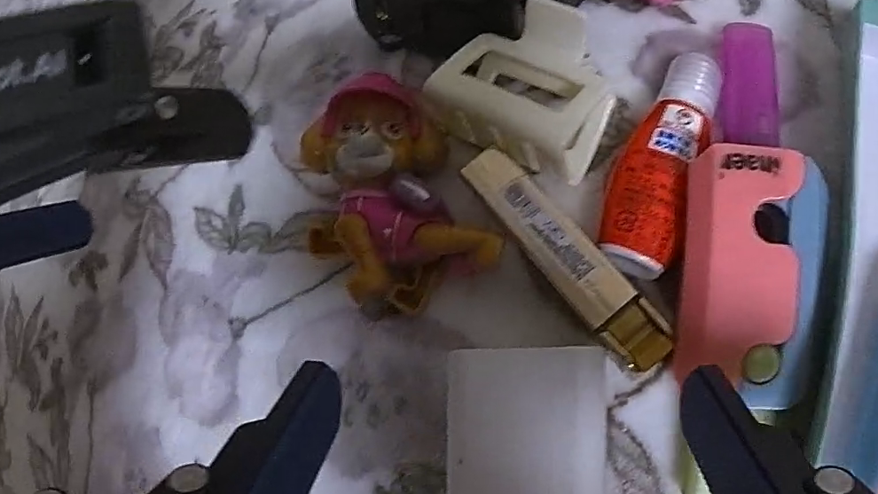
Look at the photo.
sensor-to-cream hair clip distance - 16.7cm
distant one of the red glue bottle, the white charger cube - The red glue bottle
required jaw opening for the gold-capped tube - 1.7cm
the pink-and-blue cutter or the purple stick farther away - The purple stick
camera range to the black toy car - 18.3cm
